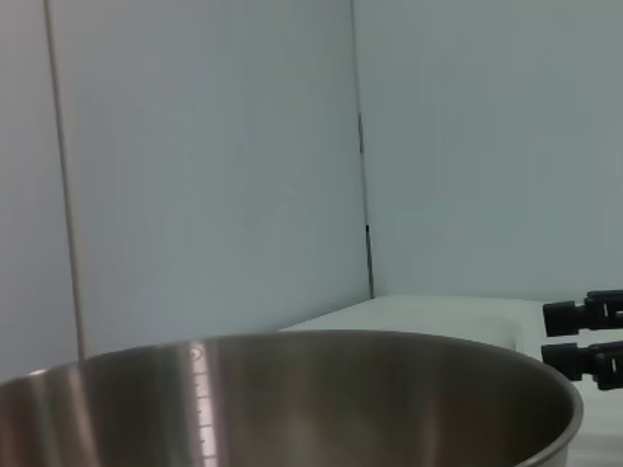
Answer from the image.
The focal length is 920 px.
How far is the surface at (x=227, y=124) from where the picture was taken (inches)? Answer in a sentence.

Judging by eye, the surface at (x=227, y=124) is 32.2 inches from the camera.

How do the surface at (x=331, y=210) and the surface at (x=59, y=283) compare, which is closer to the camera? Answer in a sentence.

Of the surface at (x=331, y=210) and the surface at (x=59, y=283), the camera is closer to the surface at (x=59, y=283).

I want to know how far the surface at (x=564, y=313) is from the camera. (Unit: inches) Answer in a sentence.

The range from the camera to the surface at (x=564, y=313) is 20.3 inches.

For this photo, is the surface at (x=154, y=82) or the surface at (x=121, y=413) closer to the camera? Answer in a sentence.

The surface at (x=154, y=82) and the surface at (x=121, y=413) differ in depth, and the closer of them is the surface at (x=121, y=413).

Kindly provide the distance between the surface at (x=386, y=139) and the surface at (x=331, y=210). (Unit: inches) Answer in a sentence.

The straight-line distance between the surface at (x=386, y=139) and the surface at (x=331, y=210) is 4.0 inches.

